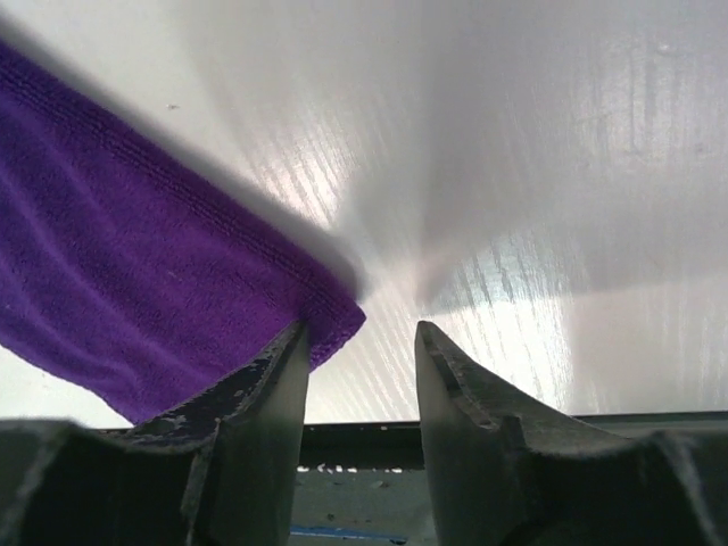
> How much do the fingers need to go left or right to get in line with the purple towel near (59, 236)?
Roughly 4.0 inches left for the purple towel near (59, 236).
